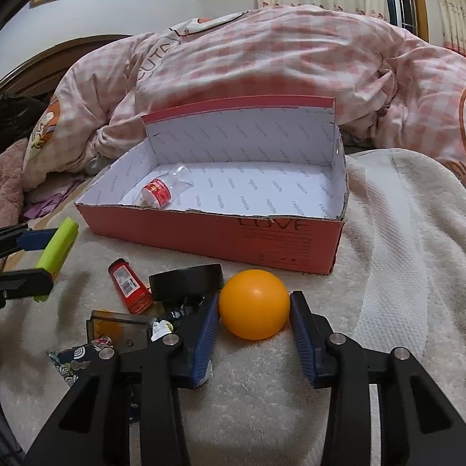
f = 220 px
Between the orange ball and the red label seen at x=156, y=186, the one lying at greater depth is the red label.
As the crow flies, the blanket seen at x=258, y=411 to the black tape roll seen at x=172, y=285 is 8.3 cm.
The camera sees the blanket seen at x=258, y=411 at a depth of 8.5 cm.
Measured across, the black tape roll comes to 1.6 cm.
